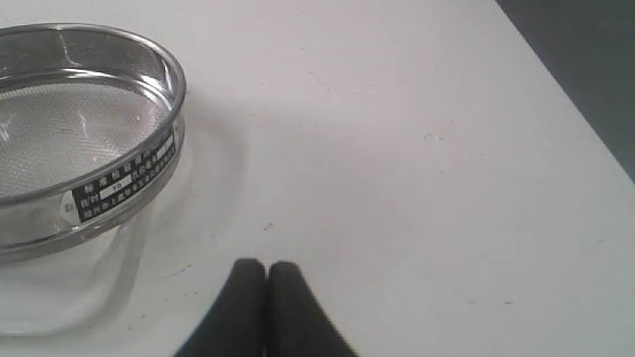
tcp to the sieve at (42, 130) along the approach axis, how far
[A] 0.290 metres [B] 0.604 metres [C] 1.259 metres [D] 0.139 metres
[A]
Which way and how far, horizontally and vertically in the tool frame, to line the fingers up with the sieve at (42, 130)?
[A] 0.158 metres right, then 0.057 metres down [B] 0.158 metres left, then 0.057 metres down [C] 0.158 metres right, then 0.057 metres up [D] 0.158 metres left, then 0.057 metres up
[B]
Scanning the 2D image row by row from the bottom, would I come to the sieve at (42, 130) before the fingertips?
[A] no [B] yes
[A]
